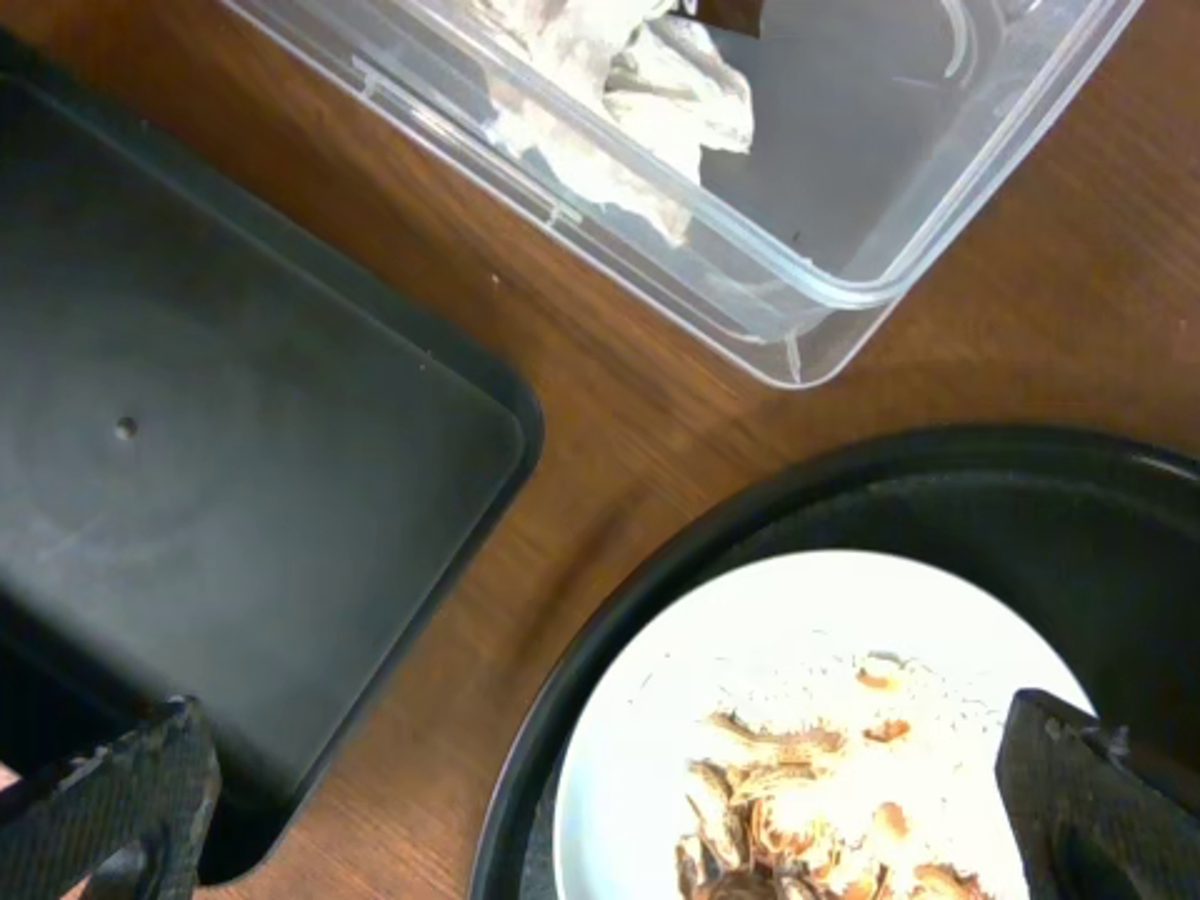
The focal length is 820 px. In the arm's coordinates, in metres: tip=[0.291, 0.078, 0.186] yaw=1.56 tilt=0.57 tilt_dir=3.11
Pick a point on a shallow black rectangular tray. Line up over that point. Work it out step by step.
Shallow black rectangular tray: at (176, 458)
Where the gripper would land: (606, 610)
Error right in the picture ≈ -0.157 m
Error up in the picture ≈ 0.051 m
Picture right, in the arm's axes = (cos(yaw), sin(yaw)) = (cos(1.56), sin(1.56)) = (0.011, 1.000)
Picture up, in the arm's axes = (-sin(yaw), cos(yaw)) = (-1.000, 0.011)
Move = error right * picture right + error up * picture up = -0.157 * (0.011, 1.000) + 0.051 * (-1.000, 0.011) = (-0.053, -0.156) m
Goal = tip + move = (0.291, 0.078) + (-0.053, -0.156) = (0.238, -0.078) m
Length of the move = sqrt((-0.053)^2 + (-0.156)^2) = 0.165 m
Already lined up (within 0.02 m)? 0.165 >= 0.02, so no
